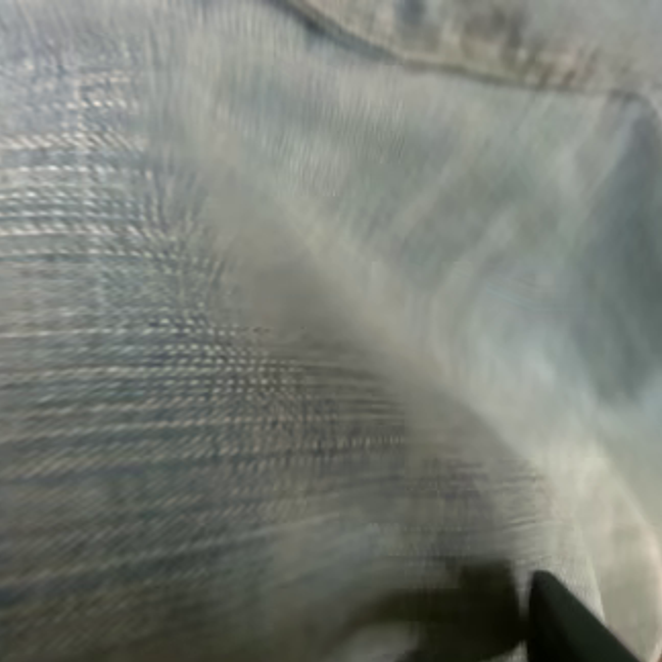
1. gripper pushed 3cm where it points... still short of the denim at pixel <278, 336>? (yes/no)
Yes
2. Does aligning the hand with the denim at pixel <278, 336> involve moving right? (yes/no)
No
